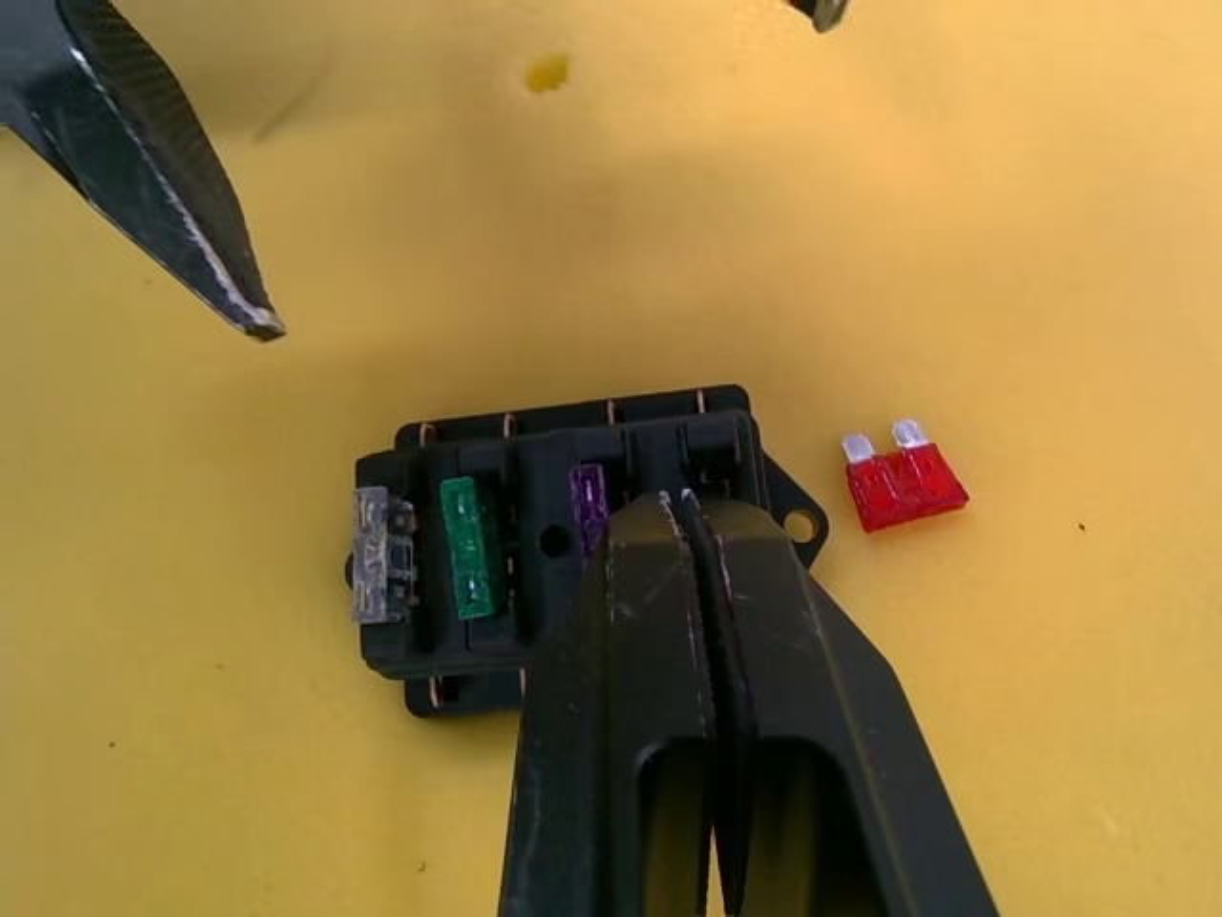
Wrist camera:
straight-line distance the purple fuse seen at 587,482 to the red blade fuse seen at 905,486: 5.7 centimeters
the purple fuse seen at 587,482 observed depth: 12.8 centimeters
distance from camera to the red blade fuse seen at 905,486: 13.3 centimeters
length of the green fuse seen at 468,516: 2.3 centimeters
